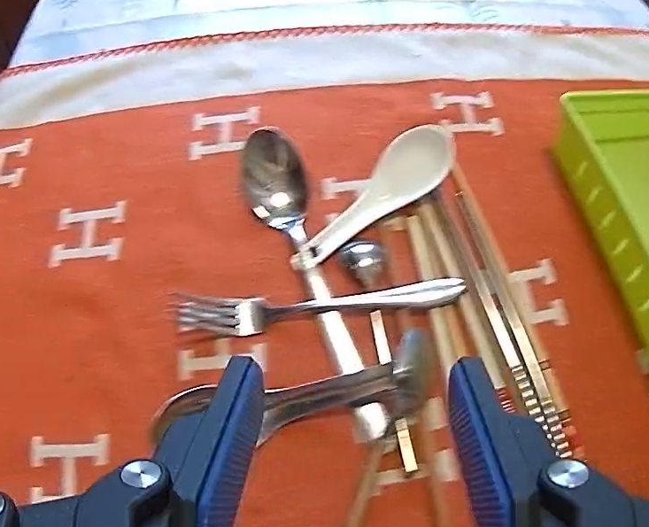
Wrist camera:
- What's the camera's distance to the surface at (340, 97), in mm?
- 385 mm
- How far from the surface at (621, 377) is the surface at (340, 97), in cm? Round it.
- 27 cm
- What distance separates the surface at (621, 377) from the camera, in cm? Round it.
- 28 cm
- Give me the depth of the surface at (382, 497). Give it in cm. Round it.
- 25 cm
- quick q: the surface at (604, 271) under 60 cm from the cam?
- Yes
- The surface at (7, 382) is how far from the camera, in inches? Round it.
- 11 in
